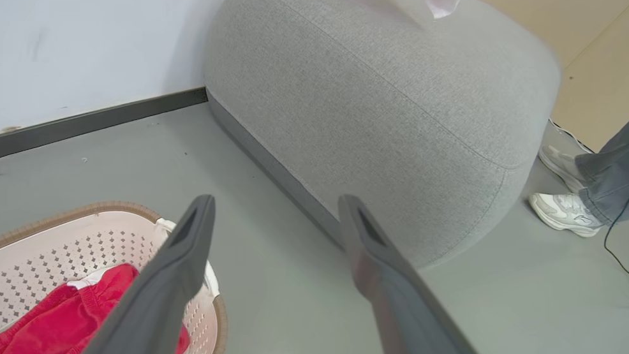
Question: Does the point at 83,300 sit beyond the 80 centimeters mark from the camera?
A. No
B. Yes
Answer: A

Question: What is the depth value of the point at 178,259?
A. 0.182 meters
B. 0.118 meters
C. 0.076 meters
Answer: C

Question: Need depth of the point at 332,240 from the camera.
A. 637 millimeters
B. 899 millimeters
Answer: A

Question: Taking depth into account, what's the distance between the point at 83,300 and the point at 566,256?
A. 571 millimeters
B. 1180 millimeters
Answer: B

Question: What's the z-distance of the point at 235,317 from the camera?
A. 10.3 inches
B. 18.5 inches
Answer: B

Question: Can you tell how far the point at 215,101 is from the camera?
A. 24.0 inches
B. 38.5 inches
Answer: A

